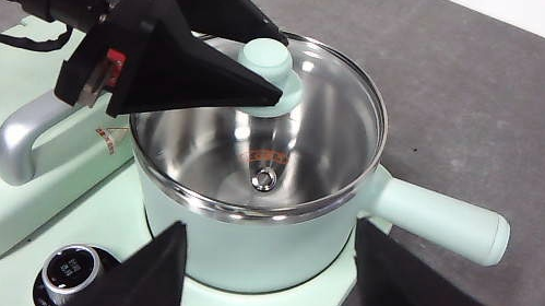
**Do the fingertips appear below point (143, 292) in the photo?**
no

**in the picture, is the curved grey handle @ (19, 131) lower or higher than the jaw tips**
higher

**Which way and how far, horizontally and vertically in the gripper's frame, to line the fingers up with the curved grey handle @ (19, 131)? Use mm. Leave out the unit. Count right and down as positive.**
(-155, 46)

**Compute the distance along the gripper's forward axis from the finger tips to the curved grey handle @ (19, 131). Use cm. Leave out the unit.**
18

